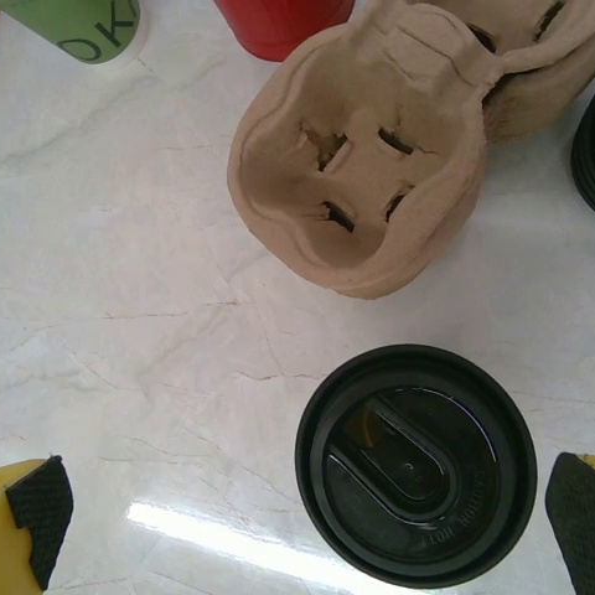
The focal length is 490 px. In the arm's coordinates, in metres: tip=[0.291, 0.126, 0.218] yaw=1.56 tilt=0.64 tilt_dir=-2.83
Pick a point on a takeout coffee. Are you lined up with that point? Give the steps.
Takeout coffee: pixel (415, 461)
Spot straight below the gripper: (363, 428)
Offset right in the picture ≈ 0.019 m
Offset up in the picture ≈ -0.011 m
Picture right, in the arm's axes = (cos(yaw), sin(yaw)) = (cos(1.56), sin(1.56)) = (0.011, 1.000)
Picture up, in the arm's axes = (-sin(yaw), cos(yaw)) = (-1.000, 0.011)
Move = offset right × picture right + offset up × picture up = 0.019 × (0.011, 1.000) + (-0.011) × (-1.000, 0.011) = (0.011, 0.019) m
New position = tip + move = (0.291, 0.126) + (0.011, 0.019) = (0.302, 0.145) m
Length of the move = √(0.011² + 0.019²) = 0.022 m
Lined up (within 0.02 m)? 0.022 ≥ 0.02, so no
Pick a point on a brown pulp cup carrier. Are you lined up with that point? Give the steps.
Brown pulp cup carrier: pixel (368, 161)
Spot straight below the gripper: (363, 428)
Offset right in the picture ≈ 0.001 m
Offset up in the picture ≈ 0.127 m
Picture right, in the arm's axes = (cos(yaw), sin(yaw)) = (cos(1.56), sin(1.56)) = (0.011, 1.000)
Picture up, in the arm's axes = (-sin(yaw), cos(yaw)) = (-1.000, 0.011)
Move = offset right × picture right + offset up × picture up = 0.001 × (0.011, 1.000) + 0.127 × (-1.000, 0.011) = (-0.127, 0.002) m
New position = tip + move = (0.291, 0.126) + (-0.127, 0.002) = (0.164, 0.128) m
Length of the move = √((-0.127)² + 0.002²) = 0.127 m
Lined up (within 0.02 m)? 0.127 ≥ 0.02, so no
